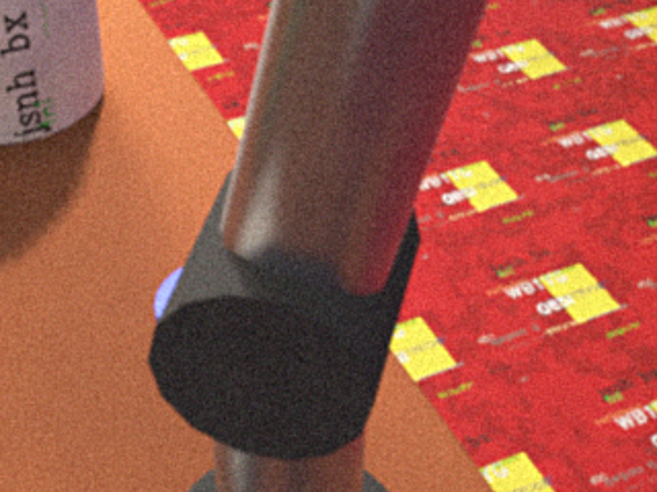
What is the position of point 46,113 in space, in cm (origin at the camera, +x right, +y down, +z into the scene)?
(-12.0, -5.6, 56.9)

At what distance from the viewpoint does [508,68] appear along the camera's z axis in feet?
5.763

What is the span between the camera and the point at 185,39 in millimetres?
1789

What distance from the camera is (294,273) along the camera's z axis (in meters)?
0.293

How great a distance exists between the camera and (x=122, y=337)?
495mm

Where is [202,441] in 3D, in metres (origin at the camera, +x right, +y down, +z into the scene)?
(-0.043, 0.067, 0.459)

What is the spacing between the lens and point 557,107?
1.694 meters

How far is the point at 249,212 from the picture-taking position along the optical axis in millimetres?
292

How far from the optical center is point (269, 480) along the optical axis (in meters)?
0.343

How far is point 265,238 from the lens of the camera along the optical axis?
0.955 ft

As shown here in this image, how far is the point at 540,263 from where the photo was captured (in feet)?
4.839
